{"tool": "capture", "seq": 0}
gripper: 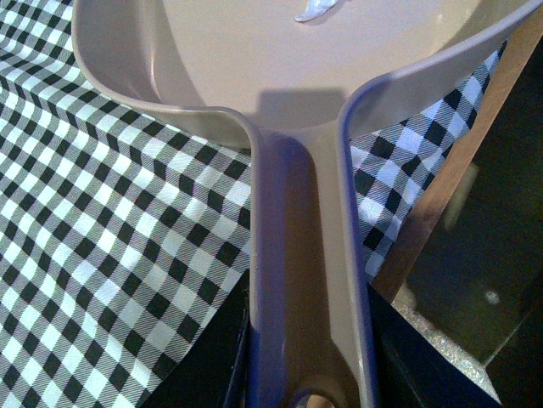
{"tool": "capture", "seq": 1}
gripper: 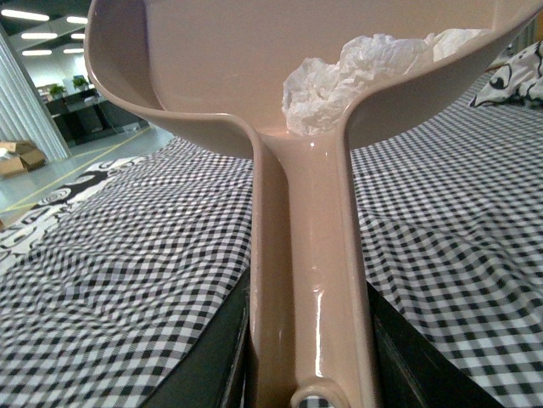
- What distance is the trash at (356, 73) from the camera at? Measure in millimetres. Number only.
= 156
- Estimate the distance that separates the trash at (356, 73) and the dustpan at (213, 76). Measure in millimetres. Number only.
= 89
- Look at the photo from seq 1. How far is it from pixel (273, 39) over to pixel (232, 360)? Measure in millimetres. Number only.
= 181
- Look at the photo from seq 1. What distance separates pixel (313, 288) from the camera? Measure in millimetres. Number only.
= 93
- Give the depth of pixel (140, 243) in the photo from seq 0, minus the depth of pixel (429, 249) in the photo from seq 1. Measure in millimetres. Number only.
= -304
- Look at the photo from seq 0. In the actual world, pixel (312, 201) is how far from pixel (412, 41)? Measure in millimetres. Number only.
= 116
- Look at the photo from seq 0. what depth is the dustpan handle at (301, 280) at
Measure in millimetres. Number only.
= 94
